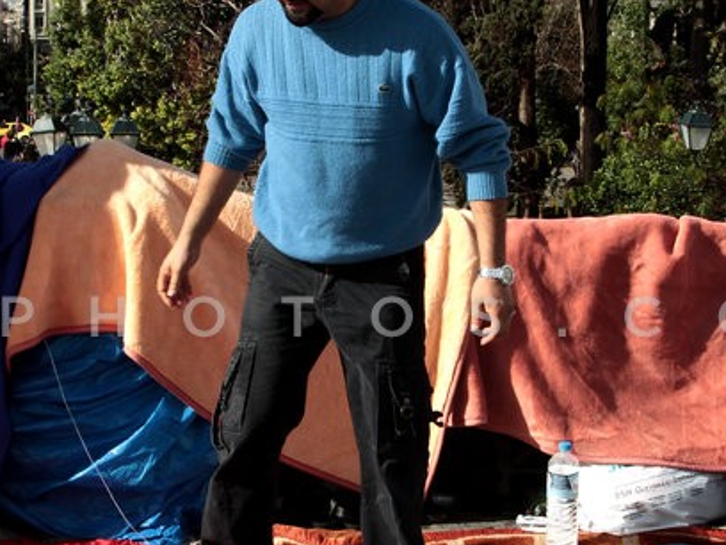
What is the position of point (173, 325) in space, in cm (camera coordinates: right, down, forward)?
(-62, 17, 505)

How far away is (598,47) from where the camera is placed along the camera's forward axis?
27.9 metres

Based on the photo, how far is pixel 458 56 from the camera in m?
3.95

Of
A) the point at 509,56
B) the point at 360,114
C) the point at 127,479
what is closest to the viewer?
the point at 360,114

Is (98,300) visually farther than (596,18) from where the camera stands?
No

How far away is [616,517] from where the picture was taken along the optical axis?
5203 millimetres

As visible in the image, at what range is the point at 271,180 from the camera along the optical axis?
417 centimetres

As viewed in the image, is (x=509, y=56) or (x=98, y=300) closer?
(x=98, y=300)

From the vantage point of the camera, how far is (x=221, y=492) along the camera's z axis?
4.22 meters

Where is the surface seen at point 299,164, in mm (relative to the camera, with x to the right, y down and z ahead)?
(-165, -280, 4048)

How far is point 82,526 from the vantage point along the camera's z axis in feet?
16.5

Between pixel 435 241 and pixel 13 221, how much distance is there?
56.2 inches

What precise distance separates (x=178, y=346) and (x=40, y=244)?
1.87ft

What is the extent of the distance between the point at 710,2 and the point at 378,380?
81.0 ft

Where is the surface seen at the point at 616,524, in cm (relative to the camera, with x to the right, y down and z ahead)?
(84, 84, 520)

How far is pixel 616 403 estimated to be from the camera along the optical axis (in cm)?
534

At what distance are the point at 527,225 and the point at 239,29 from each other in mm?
1587

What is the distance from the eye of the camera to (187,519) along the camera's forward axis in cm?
511

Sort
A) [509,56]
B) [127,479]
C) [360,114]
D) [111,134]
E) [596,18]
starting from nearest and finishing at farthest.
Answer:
[360,114] → [127,479] → [111,134] → [509,56] → [596,18]

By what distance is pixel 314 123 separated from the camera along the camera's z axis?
13.2 ft

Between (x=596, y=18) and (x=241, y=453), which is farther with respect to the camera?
(x=596, y=18)

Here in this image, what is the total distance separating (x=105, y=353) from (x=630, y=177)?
13181 millimetres

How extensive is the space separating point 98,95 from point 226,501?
64.8ft
